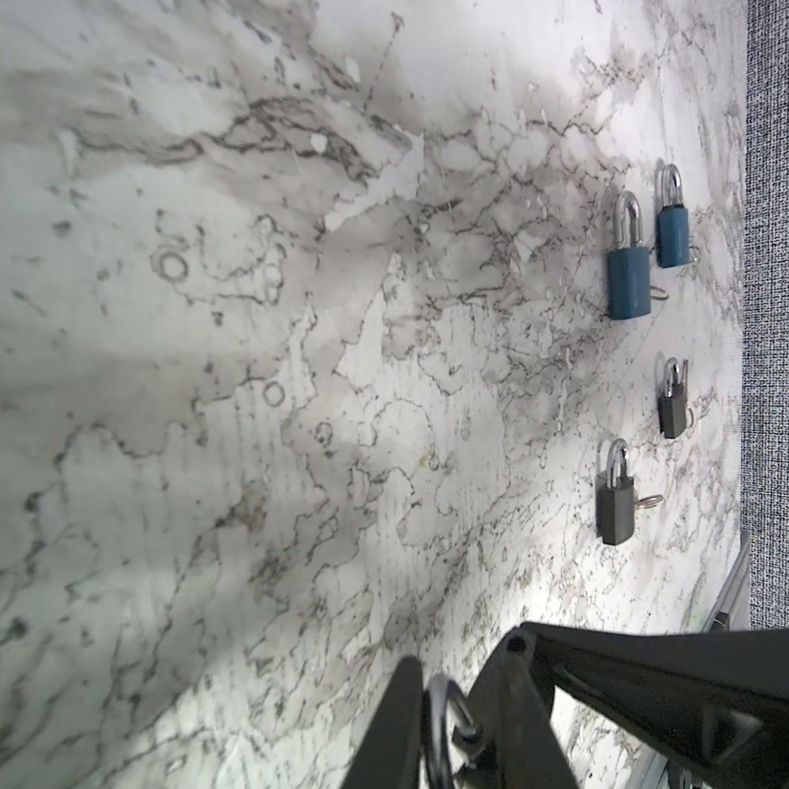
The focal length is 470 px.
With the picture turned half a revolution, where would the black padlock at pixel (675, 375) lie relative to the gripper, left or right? left
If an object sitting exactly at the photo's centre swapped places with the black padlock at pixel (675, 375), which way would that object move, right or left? right
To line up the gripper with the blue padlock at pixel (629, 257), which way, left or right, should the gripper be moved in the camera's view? right
